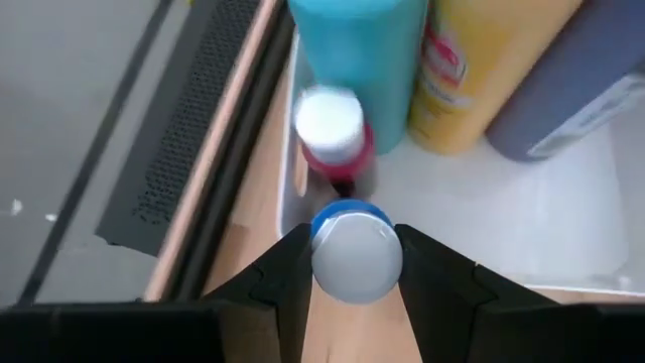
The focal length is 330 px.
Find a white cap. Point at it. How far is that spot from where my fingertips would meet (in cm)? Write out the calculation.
Where the fingertips would meet: pixel (355, 241), depth ≈ 11.0 cm
White cap: pixel (328, 112), depth ≈ 11.0 cm
Forward = object depth - fingertip depth = 11.0 - 11.0 = 0.0 cm
Right of the fingertips ≈ -0.9 cm
Down from the fingertips ≈ -4.3 cm
Straight-line distance = sqrt(forward^2 + right^2 + down^2) = sqrt(0.0^2 + (-0.9)^2 + (-4.3)^2) = 4.4 cm
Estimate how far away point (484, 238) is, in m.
0.19
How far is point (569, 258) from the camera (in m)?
0.18
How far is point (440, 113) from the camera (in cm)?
16.5
